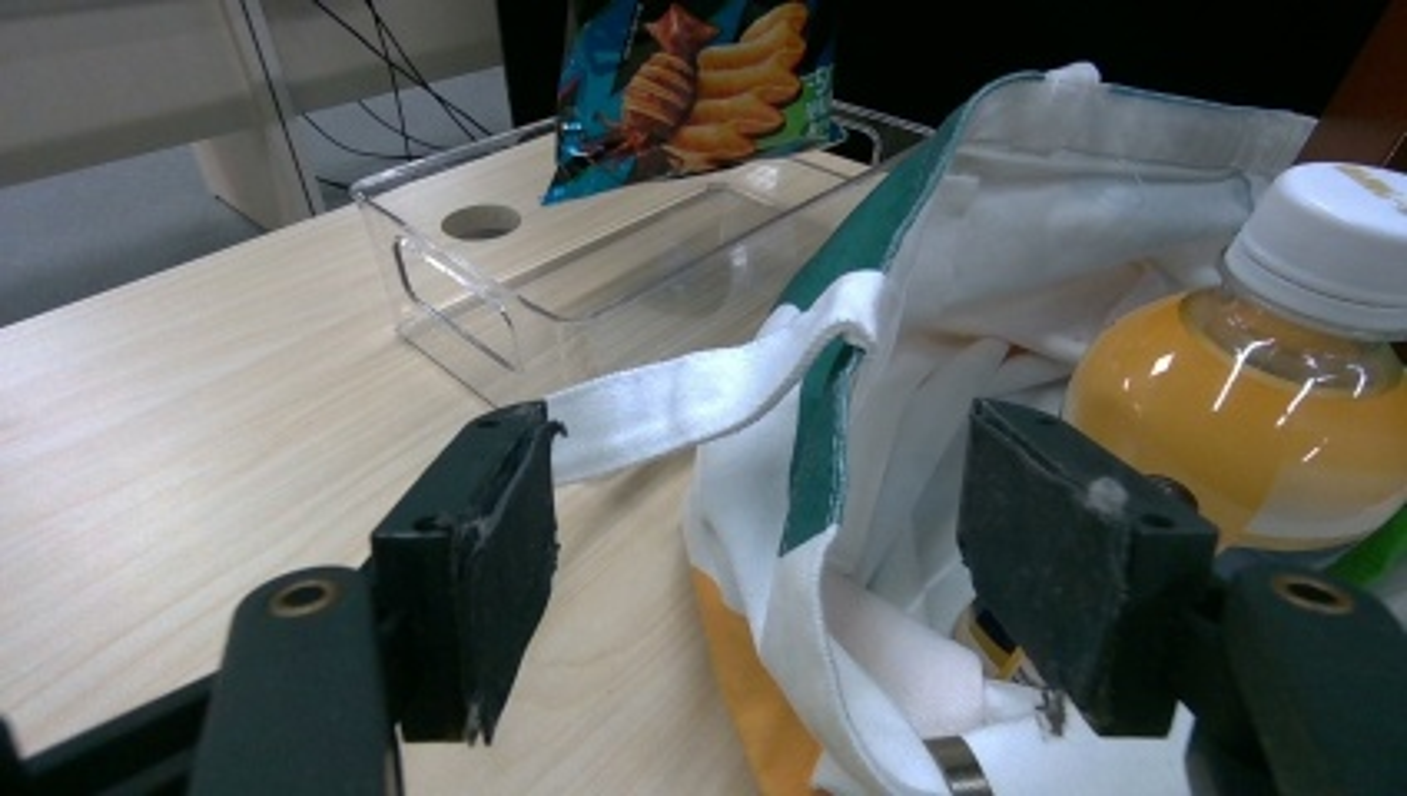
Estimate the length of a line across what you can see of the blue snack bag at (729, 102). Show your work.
Real span ≈ 13.1 cm
Edge pixels: (559, 102), (831, 102)
Span in pixels = 831 - 559 = 272 px
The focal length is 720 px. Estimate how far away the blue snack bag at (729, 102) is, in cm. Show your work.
Distance from the camera = focal length × real span / span in pixels = 720 × 13.1 / 272 = 34.7 cm
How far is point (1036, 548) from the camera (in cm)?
8.3
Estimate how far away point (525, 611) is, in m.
0.087
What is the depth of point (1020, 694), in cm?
18.0
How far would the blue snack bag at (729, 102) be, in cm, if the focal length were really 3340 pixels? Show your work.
Distance from the camera = focal length × real span / span in pixels = 3340 × 13.1 / 272 = 160.9 cm
